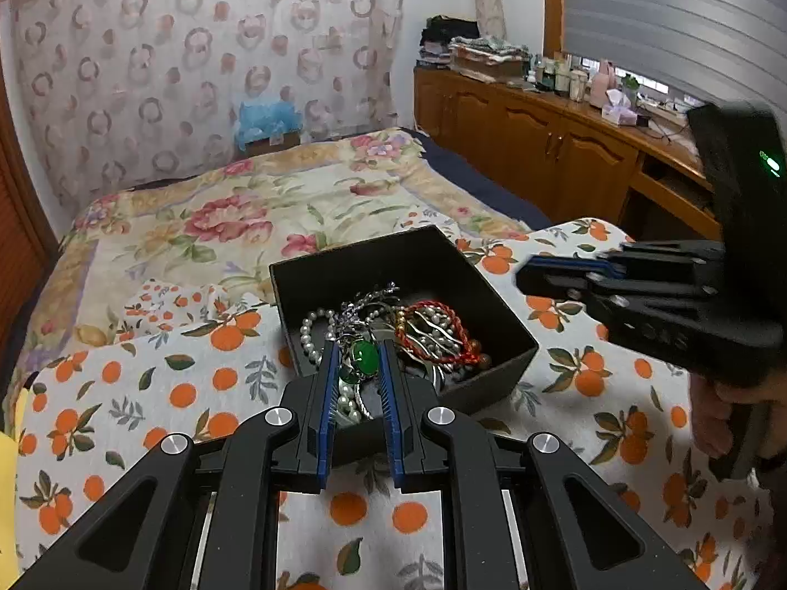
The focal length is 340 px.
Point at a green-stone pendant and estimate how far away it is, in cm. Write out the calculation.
Location: (361, 355)
Edges: (365, 340), (365, 375)
Size in pixels = 375 - 340 = 35 px
Physical size: about 2.3 cm
Depth = focal length * physical size / size in pixels = 340 * 2.3 / 35 = 22.3 cm
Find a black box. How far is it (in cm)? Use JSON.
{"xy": [420, 260], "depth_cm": 26.5}
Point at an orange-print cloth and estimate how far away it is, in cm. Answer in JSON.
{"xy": [364, 543], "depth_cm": 13.8}
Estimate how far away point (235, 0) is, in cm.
132.9
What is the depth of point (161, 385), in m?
0.214
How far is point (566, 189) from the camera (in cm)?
124.1
